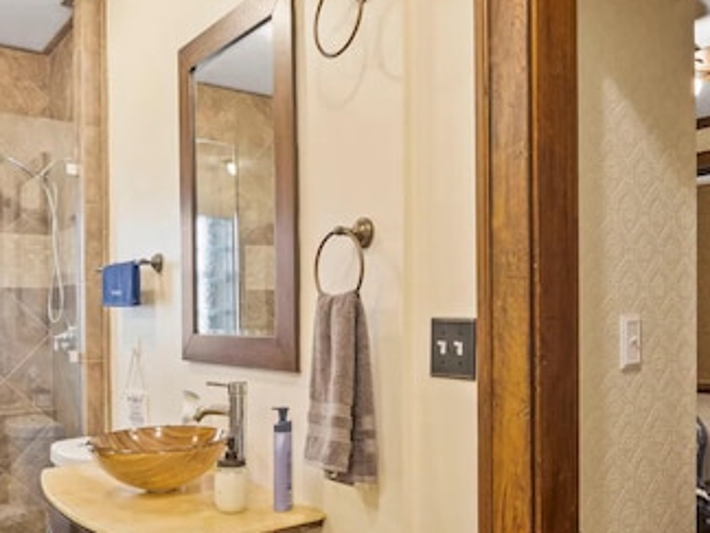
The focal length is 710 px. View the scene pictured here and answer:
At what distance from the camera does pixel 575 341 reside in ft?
4.45

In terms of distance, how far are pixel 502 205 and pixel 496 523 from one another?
23.2 inches

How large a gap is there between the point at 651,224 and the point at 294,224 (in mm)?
862

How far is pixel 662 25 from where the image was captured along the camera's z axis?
5.85 ft

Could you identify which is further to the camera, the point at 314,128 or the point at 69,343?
the point at 69,343

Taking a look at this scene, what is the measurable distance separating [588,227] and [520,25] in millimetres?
436

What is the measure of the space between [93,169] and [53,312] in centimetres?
70

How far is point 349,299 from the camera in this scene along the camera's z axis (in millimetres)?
1630

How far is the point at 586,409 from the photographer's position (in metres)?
1.49

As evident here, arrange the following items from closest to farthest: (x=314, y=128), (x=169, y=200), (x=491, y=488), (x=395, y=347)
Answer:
(x=491, y=488) < (x=395, y=347) < (x=314, y=128) < (x=169, y=200)

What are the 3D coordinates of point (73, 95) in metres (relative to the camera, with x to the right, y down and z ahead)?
(-1.30, -0.78, 3.32)

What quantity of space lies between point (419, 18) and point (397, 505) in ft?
3.39

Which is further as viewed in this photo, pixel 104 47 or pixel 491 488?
pixel 104 47

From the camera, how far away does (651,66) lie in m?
1.74

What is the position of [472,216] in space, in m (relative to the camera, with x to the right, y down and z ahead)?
(0.23, -0.10, 1.42)

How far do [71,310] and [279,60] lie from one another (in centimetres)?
182

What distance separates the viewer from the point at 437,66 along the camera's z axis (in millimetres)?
1512

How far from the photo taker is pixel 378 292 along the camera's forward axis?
161 centimetres

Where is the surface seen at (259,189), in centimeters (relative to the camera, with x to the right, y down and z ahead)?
(-27, -21, 205)

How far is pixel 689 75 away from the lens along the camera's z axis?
1873 millimetres

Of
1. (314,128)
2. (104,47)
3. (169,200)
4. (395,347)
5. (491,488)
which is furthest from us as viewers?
(104,47)

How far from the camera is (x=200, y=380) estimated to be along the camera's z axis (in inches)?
91.1

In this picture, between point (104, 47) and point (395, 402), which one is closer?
point (395, 402)
